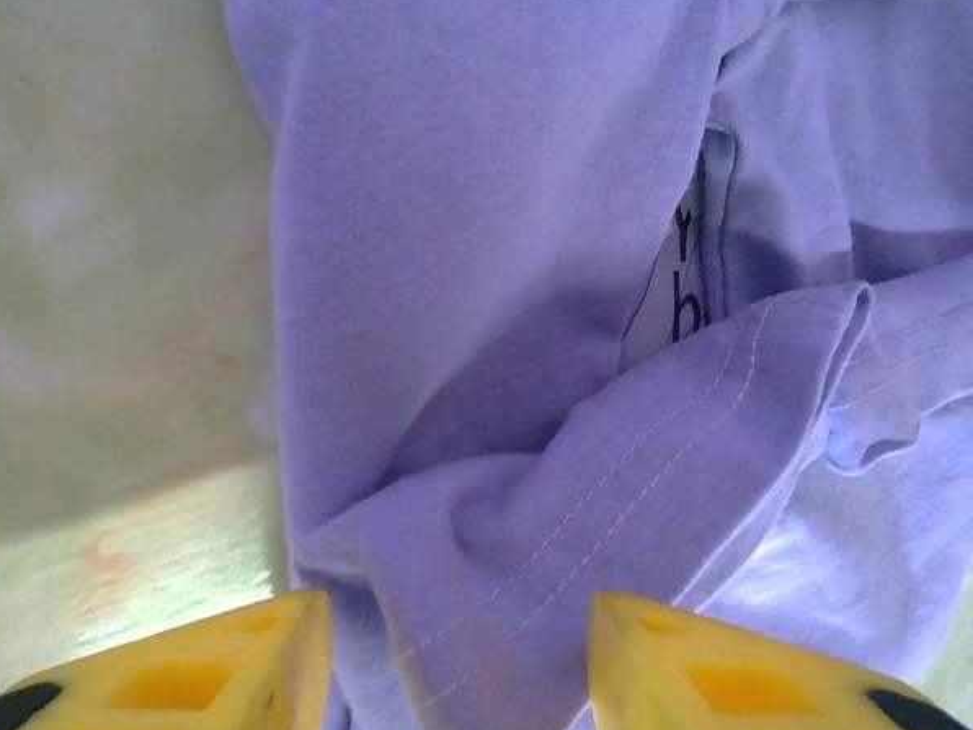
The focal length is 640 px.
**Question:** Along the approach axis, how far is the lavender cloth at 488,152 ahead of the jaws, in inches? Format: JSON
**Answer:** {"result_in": 1.7}

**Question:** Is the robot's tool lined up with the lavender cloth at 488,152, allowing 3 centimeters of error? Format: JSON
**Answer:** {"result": false}

